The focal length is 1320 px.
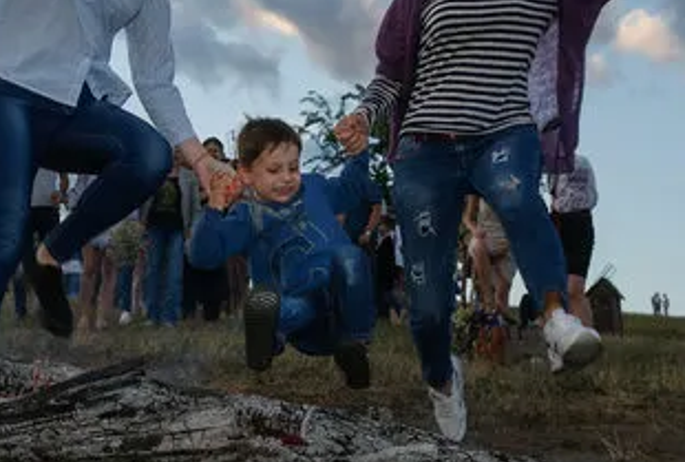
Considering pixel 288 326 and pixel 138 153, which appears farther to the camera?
pixel 288 326

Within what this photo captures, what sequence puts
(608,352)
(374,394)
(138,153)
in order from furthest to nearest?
1. (608,352)
2. (374,394)
3. (138,153)

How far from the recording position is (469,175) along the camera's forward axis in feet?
18.0

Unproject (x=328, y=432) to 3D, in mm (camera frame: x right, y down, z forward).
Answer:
(-59, 791, 5302)

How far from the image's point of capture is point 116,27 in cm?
472

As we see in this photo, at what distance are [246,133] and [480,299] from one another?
19.5ft

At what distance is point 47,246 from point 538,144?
6.61 feet

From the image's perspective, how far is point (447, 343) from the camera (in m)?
6.04

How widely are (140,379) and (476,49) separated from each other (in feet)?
6.71

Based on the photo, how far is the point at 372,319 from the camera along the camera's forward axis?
6662 millimetres

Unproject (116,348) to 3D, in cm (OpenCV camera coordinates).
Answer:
(-177, 91, 1034)

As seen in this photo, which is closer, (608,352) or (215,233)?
(215,233)

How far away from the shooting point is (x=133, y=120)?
15.8 ft

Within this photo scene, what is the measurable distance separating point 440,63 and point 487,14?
28 centimetres

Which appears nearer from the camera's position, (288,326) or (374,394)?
(288,326)

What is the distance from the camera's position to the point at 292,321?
21.3 feet

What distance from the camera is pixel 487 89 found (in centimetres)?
539

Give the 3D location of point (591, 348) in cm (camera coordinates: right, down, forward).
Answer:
(89, 42, 488)

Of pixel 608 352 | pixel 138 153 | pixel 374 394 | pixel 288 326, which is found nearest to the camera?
pixel 138 153

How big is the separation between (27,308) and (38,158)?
38.1ft

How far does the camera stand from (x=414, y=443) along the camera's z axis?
5279 millimetres

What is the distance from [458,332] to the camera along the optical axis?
10.4 metres

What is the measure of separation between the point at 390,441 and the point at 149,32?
6.25 feet
